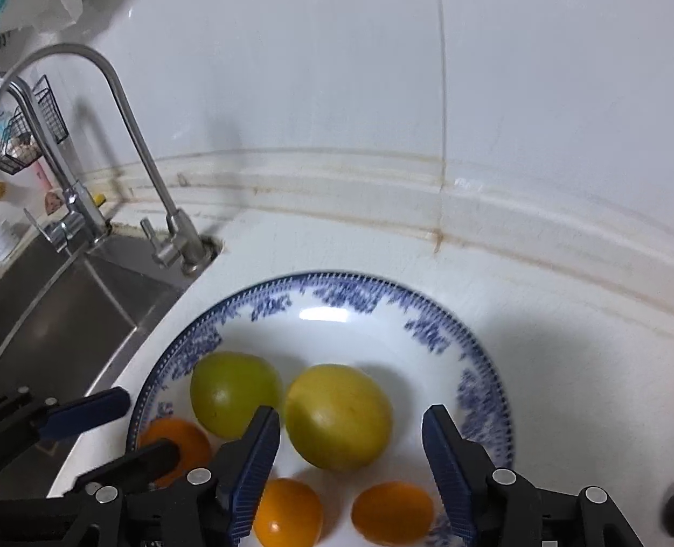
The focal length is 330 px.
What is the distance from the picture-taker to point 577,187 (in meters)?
0.186

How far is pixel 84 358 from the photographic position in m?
0.251

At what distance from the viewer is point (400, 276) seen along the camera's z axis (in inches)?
9.38

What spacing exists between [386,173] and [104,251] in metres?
0.402

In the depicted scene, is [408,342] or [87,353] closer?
[408,342]

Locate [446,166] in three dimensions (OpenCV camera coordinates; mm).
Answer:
(81, -84, 235)

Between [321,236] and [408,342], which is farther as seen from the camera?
[321,236]

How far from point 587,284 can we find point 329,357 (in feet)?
0.673

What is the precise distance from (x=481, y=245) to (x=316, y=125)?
0.550 feet

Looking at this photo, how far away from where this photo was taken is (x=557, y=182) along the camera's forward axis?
19.4 cm

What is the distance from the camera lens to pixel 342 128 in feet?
0.836

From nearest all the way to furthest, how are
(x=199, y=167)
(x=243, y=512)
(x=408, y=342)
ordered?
(x=243, y=512)
(x=408, y=342)
(x=199, y=167)

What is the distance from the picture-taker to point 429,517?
105mm

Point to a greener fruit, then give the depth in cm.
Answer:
(233, 393), 14.1 cm

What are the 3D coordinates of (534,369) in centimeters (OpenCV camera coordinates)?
(11.8, 5.4, 16.7)

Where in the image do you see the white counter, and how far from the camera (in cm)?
(588, 329), 17.8 cm

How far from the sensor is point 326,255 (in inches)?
10.60

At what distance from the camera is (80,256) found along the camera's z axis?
42.0 cm

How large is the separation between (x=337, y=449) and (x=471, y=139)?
0.214 m

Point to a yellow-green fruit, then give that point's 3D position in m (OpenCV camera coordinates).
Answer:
(338, 415), at (0.000, 0.058, 0.127)
